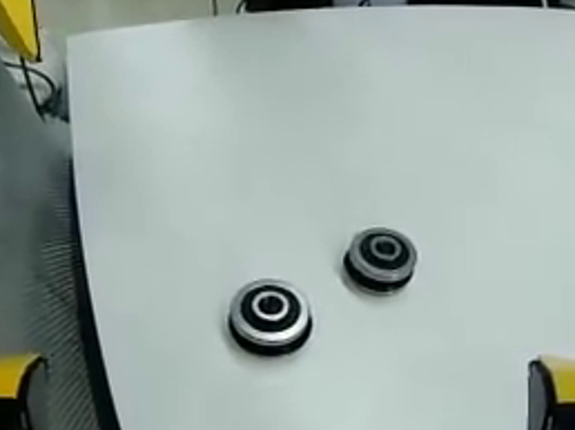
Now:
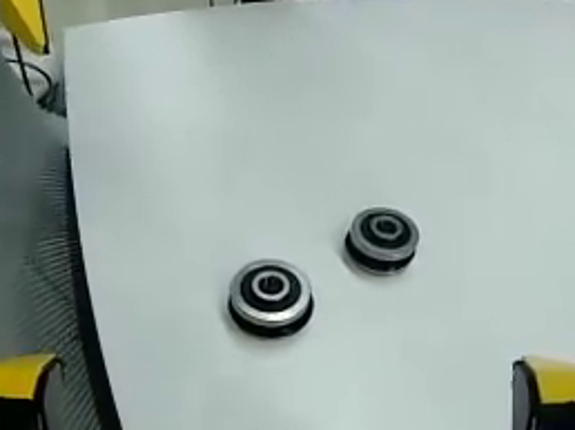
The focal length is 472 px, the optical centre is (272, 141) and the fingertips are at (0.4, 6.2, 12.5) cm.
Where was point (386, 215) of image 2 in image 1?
[385, 235]
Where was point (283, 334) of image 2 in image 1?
[282, 352]
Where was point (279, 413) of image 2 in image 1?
[278, 429]
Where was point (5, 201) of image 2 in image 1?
[6, 204]
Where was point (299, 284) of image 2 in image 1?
[299, 304]
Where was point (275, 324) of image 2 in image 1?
[274, 343]
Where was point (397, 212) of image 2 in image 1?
[396, 233]
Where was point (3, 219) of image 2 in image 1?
[4, 222]
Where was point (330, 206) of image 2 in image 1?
[330, 222]
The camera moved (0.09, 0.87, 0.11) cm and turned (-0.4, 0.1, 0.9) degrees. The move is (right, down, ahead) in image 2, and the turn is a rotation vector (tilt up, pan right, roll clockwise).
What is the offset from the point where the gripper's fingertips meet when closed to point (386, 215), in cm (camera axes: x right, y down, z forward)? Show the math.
In image 1: (385, 235)
Lens distortion: too large to triangulate
Estimated depth: about 28.0 cm
Right of the camera: about 7.0 cm
Down from the camera: about 4.5 cm
Offset = (right, down, depth) - fingertips = (7.0, 4.5, 28.0) - (0.4, 6.2, 12.5) = (6.6, -1.7, 15.5) cm
Would closing now pinch that exact spot? no
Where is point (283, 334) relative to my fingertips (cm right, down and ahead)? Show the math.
In image 1: (282, 352)
Lens distortion: too large to triangulate
Estimated depth: about 22.3 cm
Right of the camera: about 0.6 cm
Down from the camera: about 9.7 cm
Offset = (right, down, depth) - fingertips = (0.6, 9.7, 22.3) - (0.4, 6.2, 12.5) = (0.2, 3.5, 9.8) cm
Would closing now pinch that exact spot? no
